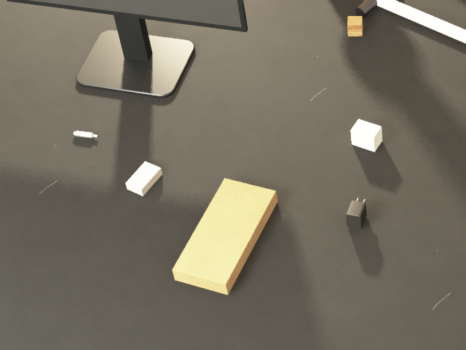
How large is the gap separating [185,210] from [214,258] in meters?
0.16

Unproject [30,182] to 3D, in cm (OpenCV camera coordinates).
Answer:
(-39.6, 1.5, 263.0)

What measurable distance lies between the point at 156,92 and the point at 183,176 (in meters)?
0.24

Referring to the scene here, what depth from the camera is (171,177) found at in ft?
8.50

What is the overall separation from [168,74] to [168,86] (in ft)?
0.12

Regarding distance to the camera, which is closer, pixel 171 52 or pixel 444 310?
pixel 444 310

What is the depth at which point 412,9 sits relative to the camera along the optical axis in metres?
2.79

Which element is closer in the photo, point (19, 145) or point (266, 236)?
point (266, 236)

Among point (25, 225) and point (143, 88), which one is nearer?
point (25, 225)

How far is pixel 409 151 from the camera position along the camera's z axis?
8.401 feet

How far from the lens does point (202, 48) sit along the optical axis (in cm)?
282.9

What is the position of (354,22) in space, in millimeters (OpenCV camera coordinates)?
(250, -315, 2781)

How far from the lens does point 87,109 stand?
2748 mm

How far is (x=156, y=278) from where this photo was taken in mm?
2429

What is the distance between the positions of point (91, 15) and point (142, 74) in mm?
248

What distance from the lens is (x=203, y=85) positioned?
2.75m

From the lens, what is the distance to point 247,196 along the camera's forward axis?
2.49 metres

